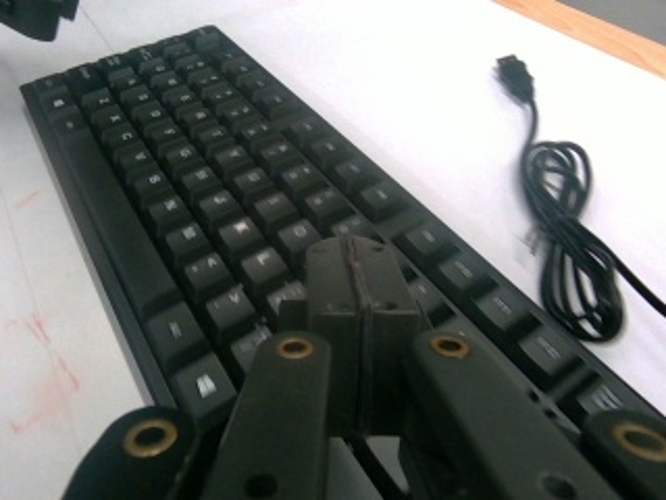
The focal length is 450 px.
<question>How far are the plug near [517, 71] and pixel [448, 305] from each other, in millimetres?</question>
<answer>My estimate is 204 millimetres.</answer>
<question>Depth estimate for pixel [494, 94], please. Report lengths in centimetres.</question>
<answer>29.1 centimetres.</answer>
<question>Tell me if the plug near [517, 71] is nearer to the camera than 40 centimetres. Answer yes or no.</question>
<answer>Yes.</answer>
